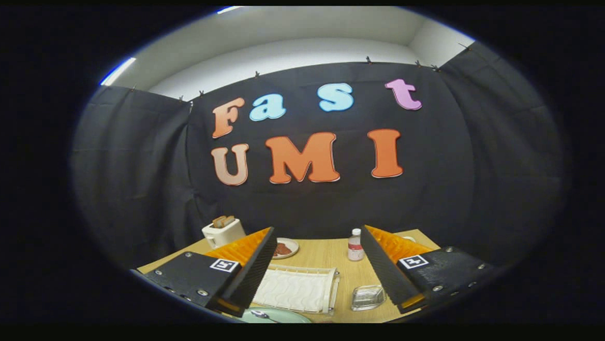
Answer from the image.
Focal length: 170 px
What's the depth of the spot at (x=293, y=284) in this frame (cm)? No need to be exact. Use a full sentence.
From the lens, the spot at (x=293, y=284) is about 45 cm away.
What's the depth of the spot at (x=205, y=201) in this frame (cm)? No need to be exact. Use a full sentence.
From the lens, the spot at (x=205, y=201) is about 101 cm away.
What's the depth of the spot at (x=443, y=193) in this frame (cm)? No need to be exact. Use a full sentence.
From the lens, the spot at (x=443, y=193) is about 66 cm away.
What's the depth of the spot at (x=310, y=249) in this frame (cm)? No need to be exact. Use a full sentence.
From the lens, the spot at (x=310, y=249) is about 71 cm away.
